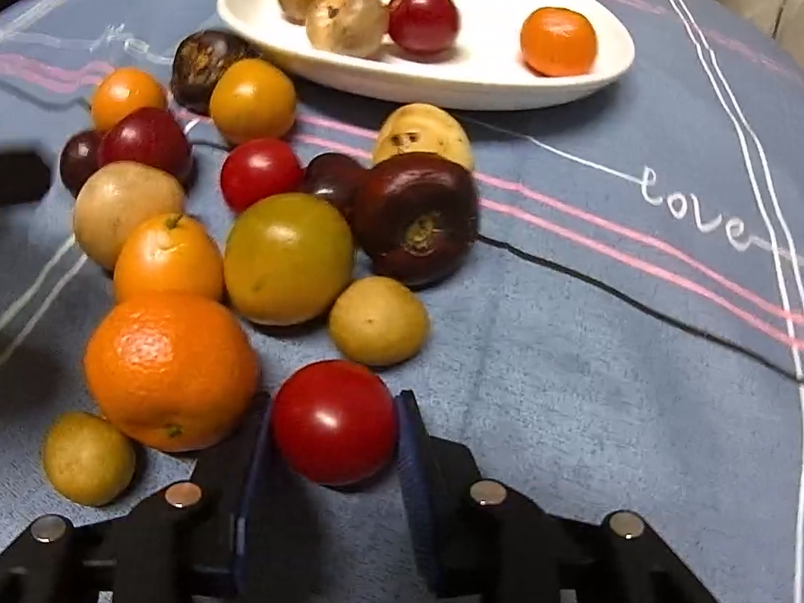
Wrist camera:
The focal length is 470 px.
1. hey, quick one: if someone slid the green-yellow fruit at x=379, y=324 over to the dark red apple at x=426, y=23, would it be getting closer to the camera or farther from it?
Farther
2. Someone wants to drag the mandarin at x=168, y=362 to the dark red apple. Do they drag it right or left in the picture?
Right
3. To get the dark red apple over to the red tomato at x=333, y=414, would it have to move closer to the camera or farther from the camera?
Closer
